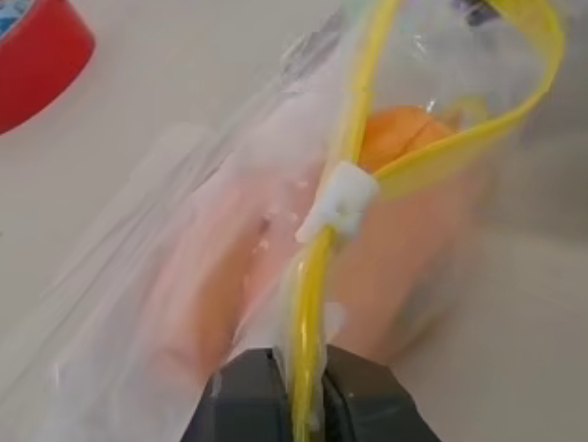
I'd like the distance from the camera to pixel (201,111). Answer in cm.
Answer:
~36.2 cm
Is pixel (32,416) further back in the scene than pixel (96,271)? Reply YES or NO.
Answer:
NO
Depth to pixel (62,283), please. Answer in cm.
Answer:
~31.2 cm
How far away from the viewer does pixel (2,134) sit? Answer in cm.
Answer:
~46.9 cm
